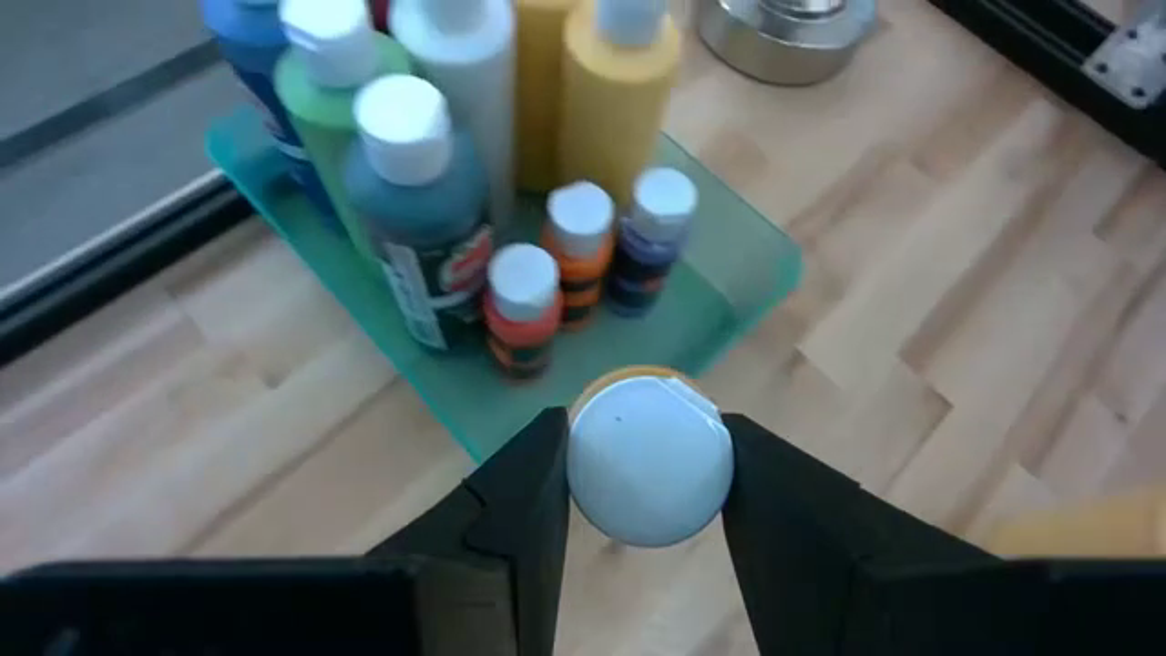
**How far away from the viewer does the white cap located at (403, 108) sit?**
0.180 m

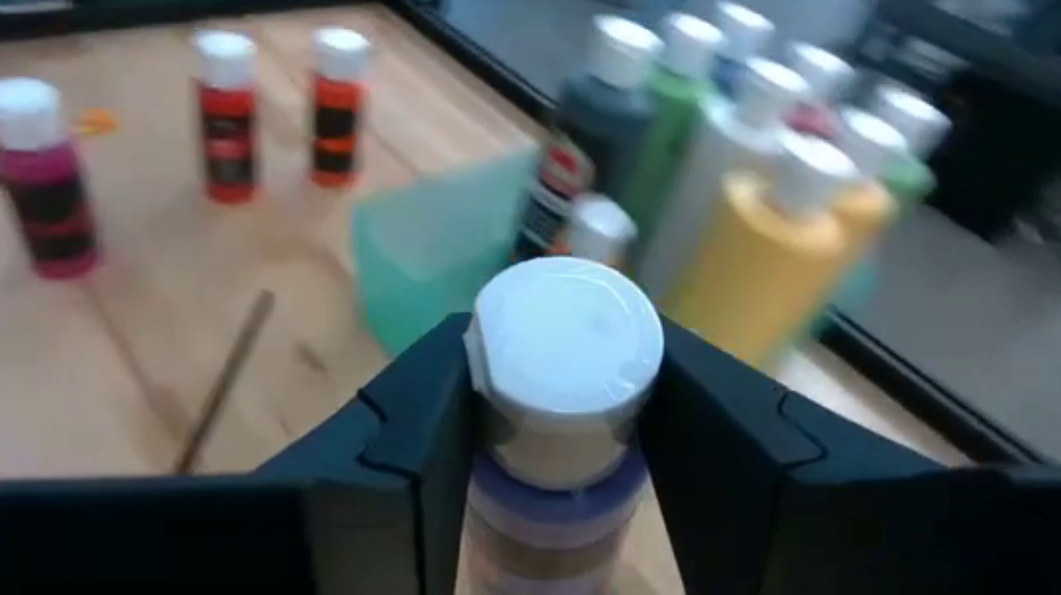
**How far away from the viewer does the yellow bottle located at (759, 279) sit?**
0.262 m

